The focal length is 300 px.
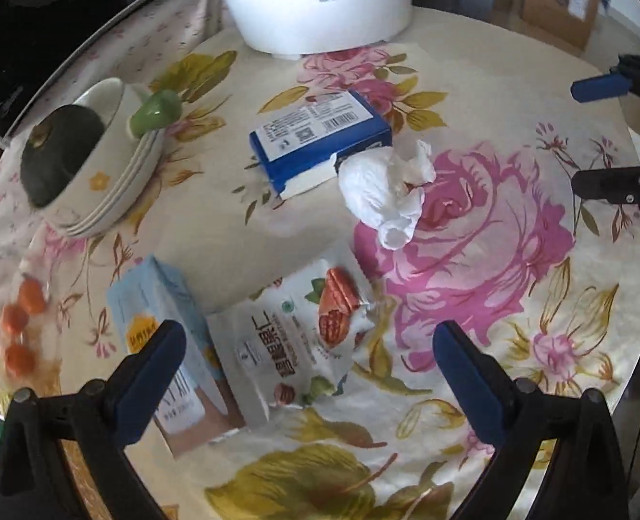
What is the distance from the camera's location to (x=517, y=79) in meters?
0.210

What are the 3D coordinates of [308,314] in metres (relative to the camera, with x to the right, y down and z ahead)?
(-0.006, 0.031, 0.167)

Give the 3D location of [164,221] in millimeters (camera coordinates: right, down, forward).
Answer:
(-128, -30, 218)

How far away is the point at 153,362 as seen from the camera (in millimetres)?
81

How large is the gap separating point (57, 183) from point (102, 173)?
0.145ft

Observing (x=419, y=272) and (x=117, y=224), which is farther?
(x=117, y=224)

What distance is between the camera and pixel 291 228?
19.5cm

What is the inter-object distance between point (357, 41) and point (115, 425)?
0.332m

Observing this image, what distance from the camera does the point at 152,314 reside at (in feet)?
0.500

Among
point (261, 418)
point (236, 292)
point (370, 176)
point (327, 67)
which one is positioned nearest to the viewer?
point (261, 418)

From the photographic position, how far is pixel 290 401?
0.469 ft

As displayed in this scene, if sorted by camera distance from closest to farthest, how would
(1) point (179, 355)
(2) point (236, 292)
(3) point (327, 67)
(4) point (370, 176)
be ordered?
(1) point (179, 355), (4) point (370, 176), (2) point (236, 292), (3) point (327, 67)

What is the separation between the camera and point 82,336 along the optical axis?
19.4 cm

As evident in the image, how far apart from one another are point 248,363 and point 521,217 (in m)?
0.197

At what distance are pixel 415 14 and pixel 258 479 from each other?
0.505 meters

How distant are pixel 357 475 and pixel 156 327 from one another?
0.475 ft

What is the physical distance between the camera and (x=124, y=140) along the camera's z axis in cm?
18.3

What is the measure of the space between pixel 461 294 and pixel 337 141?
124 millimetres

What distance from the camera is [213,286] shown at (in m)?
0.191

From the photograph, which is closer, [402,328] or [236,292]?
[402,328]

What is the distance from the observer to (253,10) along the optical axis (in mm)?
207

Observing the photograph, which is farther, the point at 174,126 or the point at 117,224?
the point at 174,126

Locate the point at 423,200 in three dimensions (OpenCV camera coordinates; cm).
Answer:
(6.5, -3.7, 17.6)
